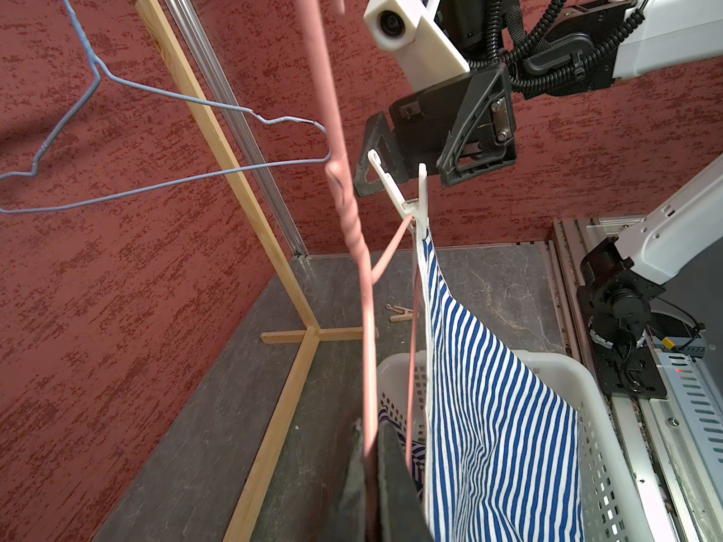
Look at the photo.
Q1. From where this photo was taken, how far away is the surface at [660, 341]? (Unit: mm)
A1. 444 mm.

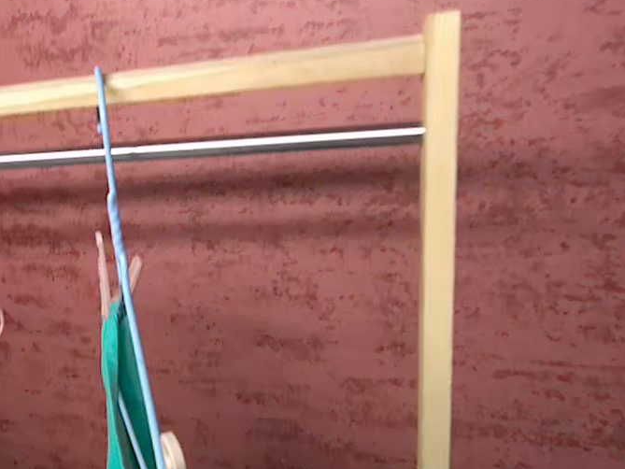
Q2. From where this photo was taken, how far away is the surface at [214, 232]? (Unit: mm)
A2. 624 mm.

